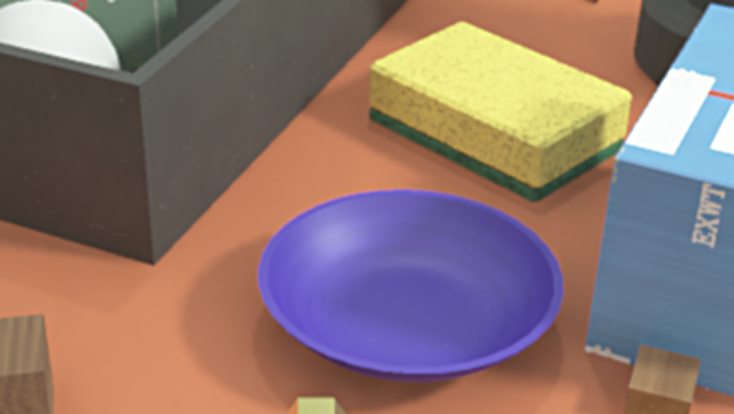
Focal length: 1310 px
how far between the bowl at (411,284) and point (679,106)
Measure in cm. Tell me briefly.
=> Close to 10.9 centimeters.
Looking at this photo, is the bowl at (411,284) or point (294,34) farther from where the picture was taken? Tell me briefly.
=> Point (294,34).
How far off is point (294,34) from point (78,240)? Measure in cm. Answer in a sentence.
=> It comes to 12.8 centimeters.
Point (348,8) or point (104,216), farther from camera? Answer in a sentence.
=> I'd go with point (348,8).
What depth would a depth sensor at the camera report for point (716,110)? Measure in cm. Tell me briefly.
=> 42.2 centimeters, roughly.
